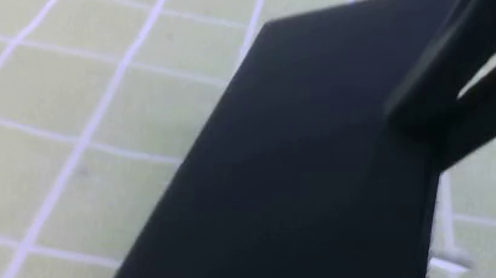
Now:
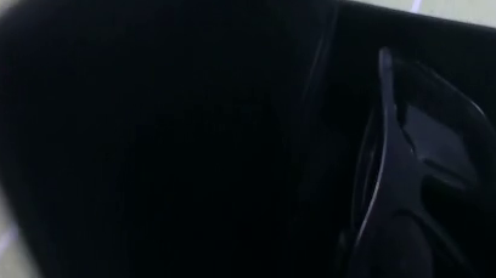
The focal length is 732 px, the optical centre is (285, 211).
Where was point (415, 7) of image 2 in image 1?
[255, 16]
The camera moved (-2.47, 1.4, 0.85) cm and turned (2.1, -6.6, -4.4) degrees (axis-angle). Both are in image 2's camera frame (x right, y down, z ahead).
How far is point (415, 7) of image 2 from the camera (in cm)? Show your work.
Same point in image 1: (255, 16)
Lens distortion: small
Without the rotation = (255, 16) rotated by (-2.1, 6.6, 4.4) degrees = (353, 45)
Parallax in x = 353 − 415 = -62 px
Pixels from centre = 353 − 285 = 68 px
Depth = (focal length × move right − pixels from centre × move ahead) ÷ parallax = (732 × (-2.47) − 68 × 0.85) ÷ (-62) = (-1808.04 − 57.8) ÷ (-62) = -1865.84 ÷ (-62) = 30.1 cm
